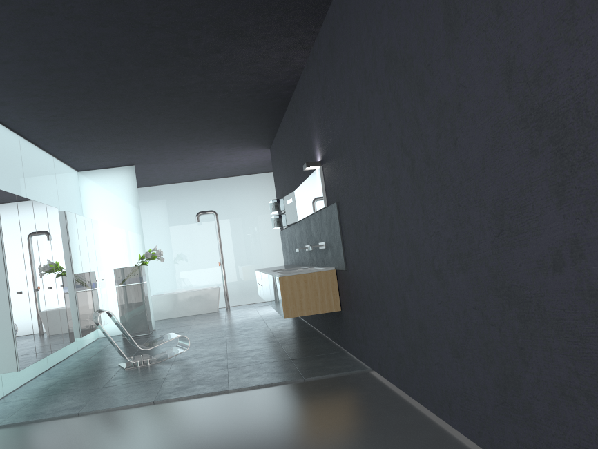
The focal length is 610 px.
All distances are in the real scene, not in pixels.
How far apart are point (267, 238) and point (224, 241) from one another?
128cm

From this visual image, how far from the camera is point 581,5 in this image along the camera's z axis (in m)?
2.29

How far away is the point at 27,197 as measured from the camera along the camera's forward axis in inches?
384

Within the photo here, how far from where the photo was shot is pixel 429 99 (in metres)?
3.89

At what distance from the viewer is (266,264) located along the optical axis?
17951mm

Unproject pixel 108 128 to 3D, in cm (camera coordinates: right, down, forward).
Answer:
(-318, -159, 1020)

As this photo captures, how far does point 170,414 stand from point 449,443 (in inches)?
111

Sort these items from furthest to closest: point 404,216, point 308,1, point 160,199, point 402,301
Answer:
point 160,199 → point 308,1 → point 402,301 → point 404,216

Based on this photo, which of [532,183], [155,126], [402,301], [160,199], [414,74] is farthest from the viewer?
[160,199]

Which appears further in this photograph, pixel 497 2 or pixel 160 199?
pixel 160 199

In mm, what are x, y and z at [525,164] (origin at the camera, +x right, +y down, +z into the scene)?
(1029, -273, 2813)

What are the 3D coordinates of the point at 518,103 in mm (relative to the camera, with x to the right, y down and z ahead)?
(995, -544, 2813)

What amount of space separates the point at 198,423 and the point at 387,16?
3.65m

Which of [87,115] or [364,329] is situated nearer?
[364,329]

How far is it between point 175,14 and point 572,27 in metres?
4.46

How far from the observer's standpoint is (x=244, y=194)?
18.0m

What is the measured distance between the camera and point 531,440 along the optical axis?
307 cm

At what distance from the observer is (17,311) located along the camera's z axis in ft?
24.3

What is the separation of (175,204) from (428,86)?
14519 millimetres

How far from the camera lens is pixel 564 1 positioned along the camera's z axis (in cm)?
239

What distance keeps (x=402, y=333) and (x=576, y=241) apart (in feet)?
9.14

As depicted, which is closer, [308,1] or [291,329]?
[308,1]

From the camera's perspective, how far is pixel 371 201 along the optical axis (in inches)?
222
